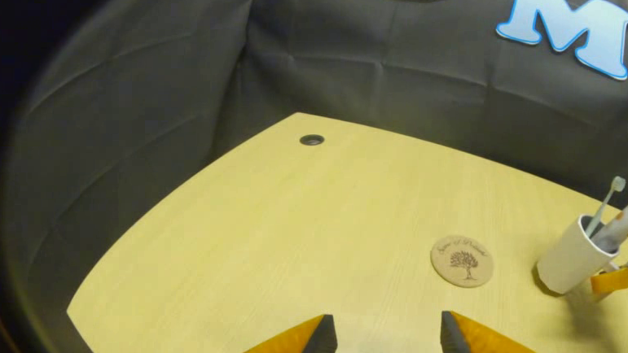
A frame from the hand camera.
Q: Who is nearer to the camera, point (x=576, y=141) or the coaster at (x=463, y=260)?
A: the coaster at (x=463, y=260)
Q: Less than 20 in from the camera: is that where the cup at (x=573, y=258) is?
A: yes
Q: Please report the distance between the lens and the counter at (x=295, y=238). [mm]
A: 364 mm
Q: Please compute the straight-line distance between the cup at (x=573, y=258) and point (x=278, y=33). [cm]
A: 107.3 cm
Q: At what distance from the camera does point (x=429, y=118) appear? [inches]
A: 28.2 in
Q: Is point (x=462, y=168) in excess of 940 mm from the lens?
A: no
